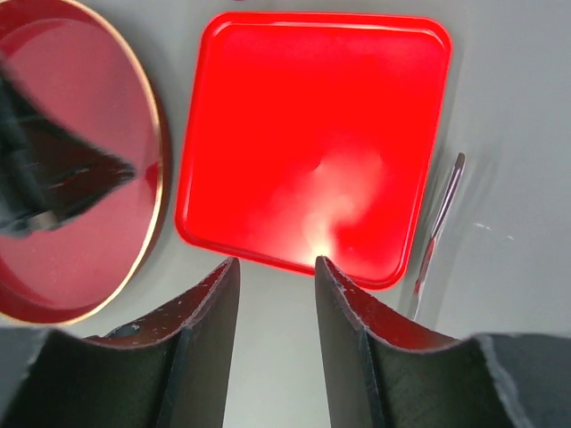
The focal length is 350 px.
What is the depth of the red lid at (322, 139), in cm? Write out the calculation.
Actual size ≈ 19.1 cm
Edge pixels: (189, 116), (430, 159)
Size in pixels = sqrt((430 - 189)^2 + (159 - 116)^2) = 245 px
Depth = focal length * actual size / size in pixels = 350 * 19.1 / 245 = 27.3 cm
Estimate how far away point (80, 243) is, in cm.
32.7
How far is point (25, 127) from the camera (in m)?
0.196
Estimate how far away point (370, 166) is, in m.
0.250
